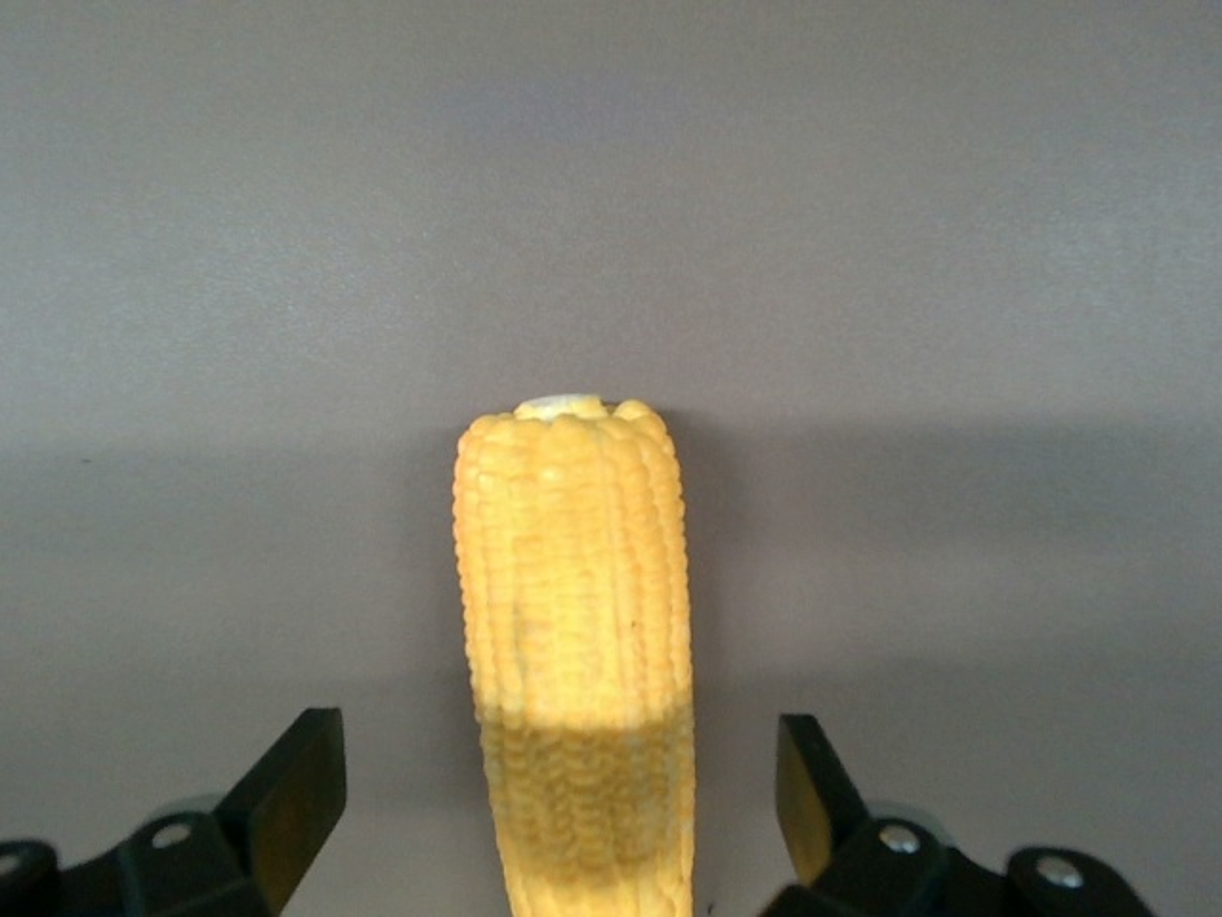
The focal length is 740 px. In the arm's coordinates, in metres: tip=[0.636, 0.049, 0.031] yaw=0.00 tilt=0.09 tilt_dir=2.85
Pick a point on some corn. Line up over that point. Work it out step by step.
Corn: at (575, 652)
Where the gripper would land: (567, 730)
Gap right in the image ~ 0.003 m
Gap up in the image ~ 0.022 m
Image right, in the arm's axes = (cos(yaw), sin(yaw)) = (cos(0.00), sin(0.00)) = (1.000, 0.000)
Image up, in the arm's axes = (-sin(yaw), cos(yaw)) = (0.000, 1.000)
Move = gap right * image right + gap up * image up = 0.003 * (1.000, 0.000) + 0.022 * (0.000, 1.000) = (0.003, 0.022) m
Goal = tip + move = (0.636, 0.049) + (0.003, 0.022) = (0.639, 0.071) m
Distance to move = sqrt(0.003**2 + 0.022**2) = 0.022 m
Lined up before moving (within 0.02 m)? 0.022 >= 0.02, so no
